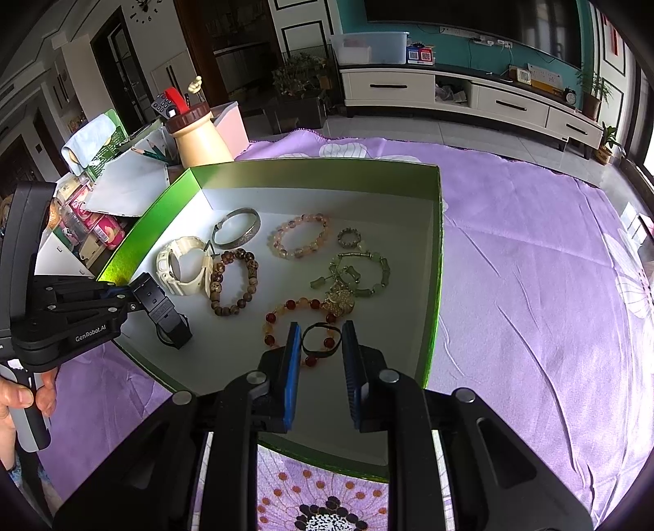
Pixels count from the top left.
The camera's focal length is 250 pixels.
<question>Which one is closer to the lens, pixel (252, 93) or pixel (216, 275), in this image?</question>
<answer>Pixel (216, 275).</answer>
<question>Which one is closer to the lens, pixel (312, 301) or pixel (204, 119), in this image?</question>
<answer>Pixel (312, 301).</answer>
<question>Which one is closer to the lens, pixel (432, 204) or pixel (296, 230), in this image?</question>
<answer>Pixel (432, 204).</answer>
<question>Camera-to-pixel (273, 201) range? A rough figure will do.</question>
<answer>26 centimeters.</answer>
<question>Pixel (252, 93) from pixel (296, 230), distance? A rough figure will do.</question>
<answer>336 centimeters.</answer>
